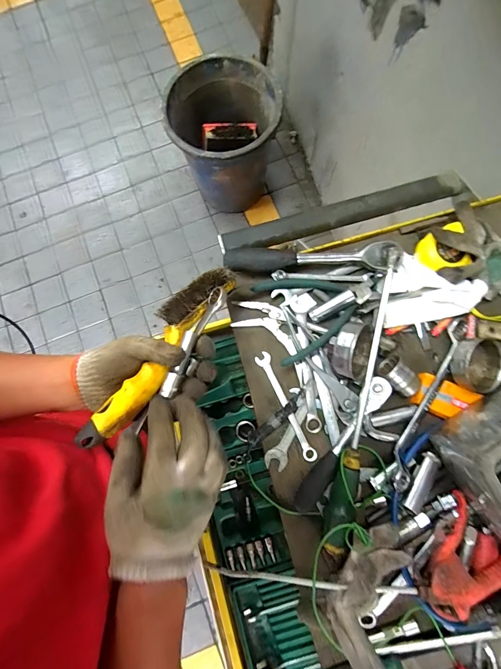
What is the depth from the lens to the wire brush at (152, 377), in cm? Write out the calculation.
Opposite edges: (218, 268), (104, 442)
True size across the view ≈ 23.4 cm
Apparent size = √((218 - 104)² + (442 - 268)²) = 208 px
Focal length ≈ 320 px
Distance from the camera = focal length × true size / apparent size = 320 × 23.4 / 208 = 36.0 cm
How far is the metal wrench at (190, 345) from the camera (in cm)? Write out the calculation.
Opposite edges: (218, 287), (168, 398)
True size across the view ≈ 13.9 cm
Apparent size = √((218 - 168)² + (398 - 287)²) = 122 px
Distance from the camera = focal length × true size / apparent size = 320 × 13.9 / 122 = 36.5 cm
